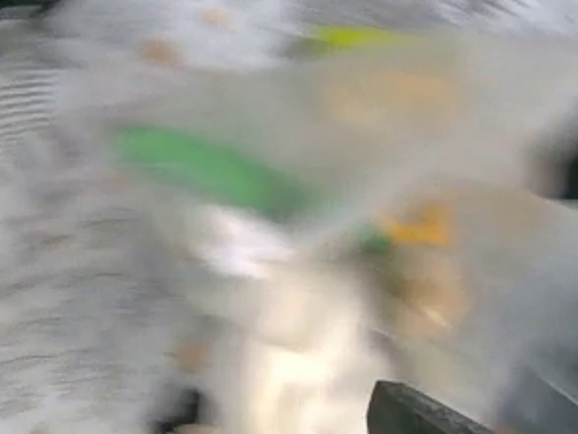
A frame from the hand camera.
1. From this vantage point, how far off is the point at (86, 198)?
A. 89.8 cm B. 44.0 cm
B. 44.0 cm
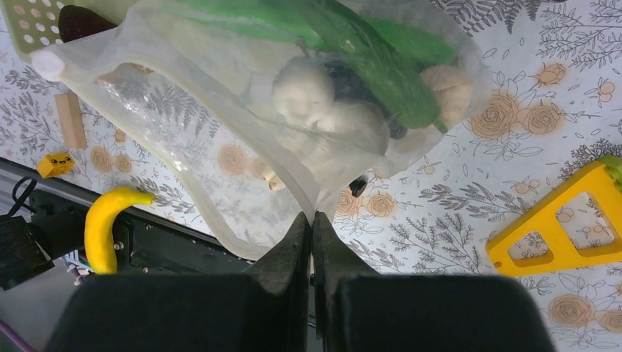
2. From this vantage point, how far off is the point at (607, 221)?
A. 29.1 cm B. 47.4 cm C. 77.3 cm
A. 29.1 cm
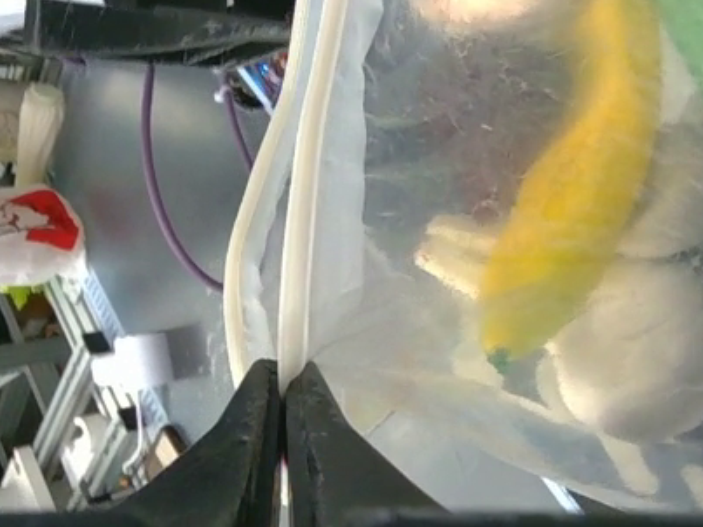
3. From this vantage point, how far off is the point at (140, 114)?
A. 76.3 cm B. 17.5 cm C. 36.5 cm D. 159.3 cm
A. 76.3 cm
